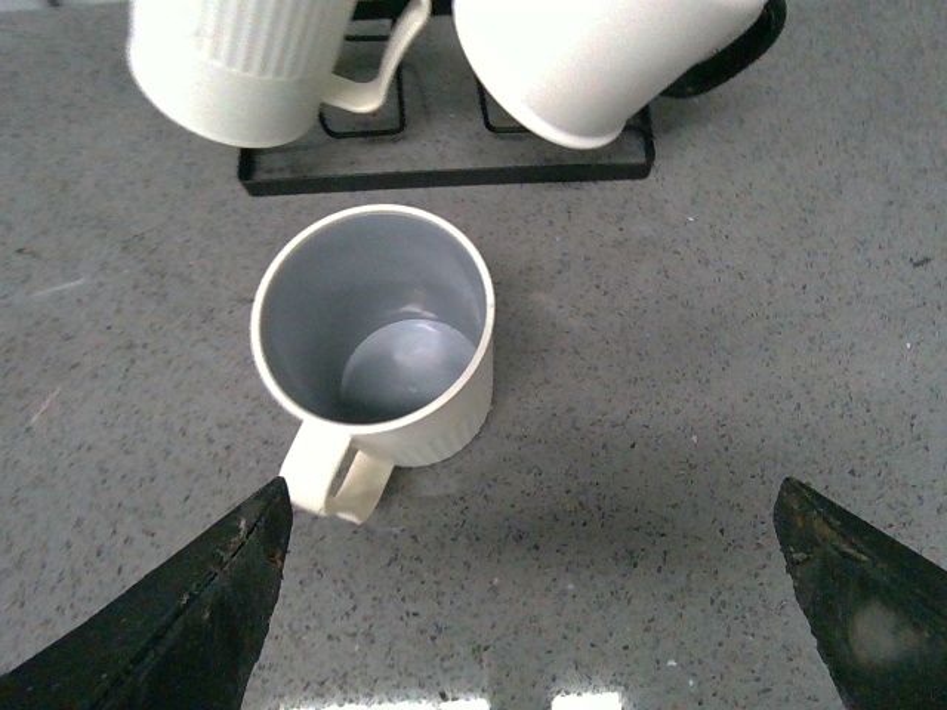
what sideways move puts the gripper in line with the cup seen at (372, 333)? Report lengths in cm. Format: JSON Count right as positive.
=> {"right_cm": -6.0}
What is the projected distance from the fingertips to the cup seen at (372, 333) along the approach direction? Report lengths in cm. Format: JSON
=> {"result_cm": 18.8}
